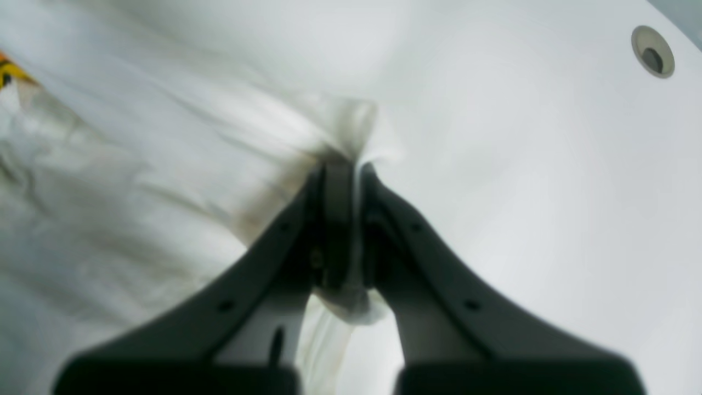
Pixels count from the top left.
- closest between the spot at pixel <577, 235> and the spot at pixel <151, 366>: spot at pixel <151, 366>
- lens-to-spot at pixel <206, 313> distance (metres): 0.055
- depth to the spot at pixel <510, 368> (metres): 0.037
